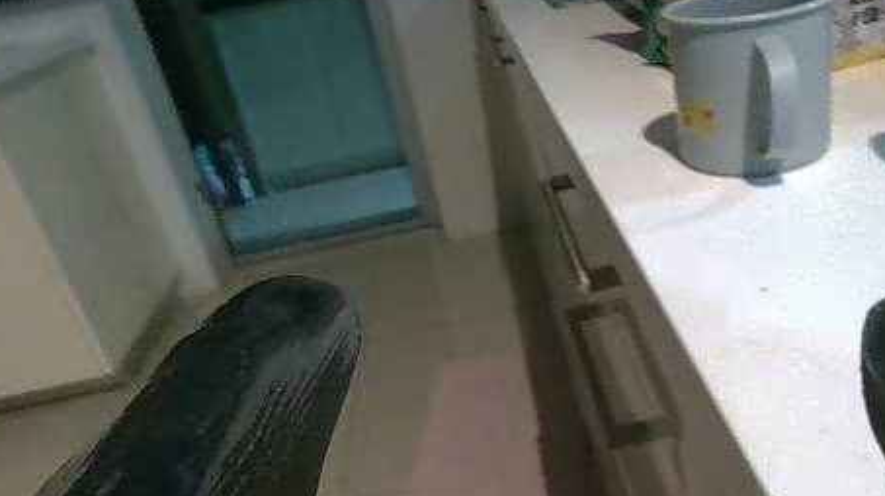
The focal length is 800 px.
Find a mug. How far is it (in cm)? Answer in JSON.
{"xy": [753, 79], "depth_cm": 36.8}
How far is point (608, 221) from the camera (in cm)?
40.2
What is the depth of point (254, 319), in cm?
8.1
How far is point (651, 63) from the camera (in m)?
0.618
